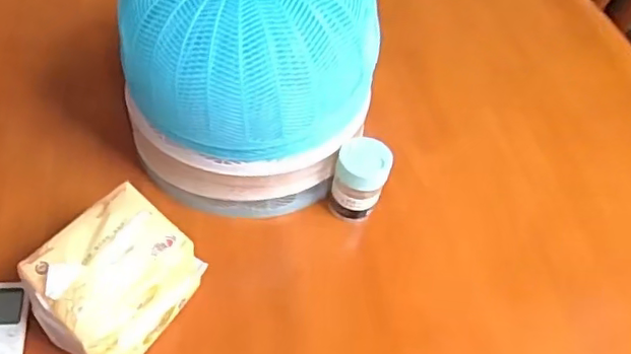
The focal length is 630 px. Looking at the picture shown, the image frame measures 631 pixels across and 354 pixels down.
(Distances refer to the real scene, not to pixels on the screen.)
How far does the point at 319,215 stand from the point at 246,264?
96mm

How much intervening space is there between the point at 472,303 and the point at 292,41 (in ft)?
0.990

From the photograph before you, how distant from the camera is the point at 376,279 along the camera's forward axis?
617 millimetres

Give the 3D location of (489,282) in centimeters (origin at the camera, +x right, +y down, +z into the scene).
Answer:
(15.9, 10.2, 63.9)

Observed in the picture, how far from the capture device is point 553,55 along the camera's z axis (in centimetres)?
81.4

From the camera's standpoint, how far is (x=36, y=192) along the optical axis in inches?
24.26

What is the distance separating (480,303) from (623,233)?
172 millimetres

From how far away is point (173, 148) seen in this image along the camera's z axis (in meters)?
0.584

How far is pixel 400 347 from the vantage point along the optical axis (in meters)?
0.576

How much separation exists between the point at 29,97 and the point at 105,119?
0.317 feet

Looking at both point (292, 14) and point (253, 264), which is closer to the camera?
point (292, 14)

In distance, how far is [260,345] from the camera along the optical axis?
55.4cm

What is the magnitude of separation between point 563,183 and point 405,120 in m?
0.171

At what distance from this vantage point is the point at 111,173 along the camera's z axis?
0.650m

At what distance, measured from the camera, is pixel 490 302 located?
0.626 metres

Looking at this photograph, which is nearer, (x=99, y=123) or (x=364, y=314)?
(x=364, y=314)

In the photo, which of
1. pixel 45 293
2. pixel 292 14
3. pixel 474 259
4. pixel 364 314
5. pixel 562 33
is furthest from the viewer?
pixel 562 33

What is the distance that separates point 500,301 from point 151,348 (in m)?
0.327

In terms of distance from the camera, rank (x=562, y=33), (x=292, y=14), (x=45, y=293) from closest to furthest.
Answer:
1. (x=45, y=293)
2. (x=292, y=14)
3. (x=562, y=33)

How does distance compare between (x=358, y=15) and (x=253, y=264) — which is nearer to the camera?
(x=358, y=15)

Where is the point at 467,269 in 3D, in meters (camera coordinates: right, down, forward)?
(0.140, 0.090, 0.642)

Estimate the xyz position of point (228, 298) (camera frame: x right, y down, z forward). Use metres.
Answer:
(-0.083, 0.113, 0.576)

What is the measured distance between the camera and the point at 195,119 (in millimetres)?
525
